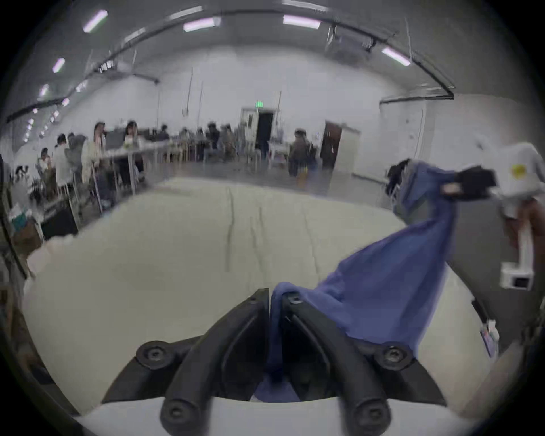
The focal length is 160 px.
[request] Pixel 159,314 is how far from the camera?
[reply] Around 274 millimetres.
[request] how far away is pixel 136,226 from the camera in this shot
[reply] Around 533 millimetres.
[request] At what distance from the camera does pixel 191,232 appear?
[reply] Around 574 millimetres.
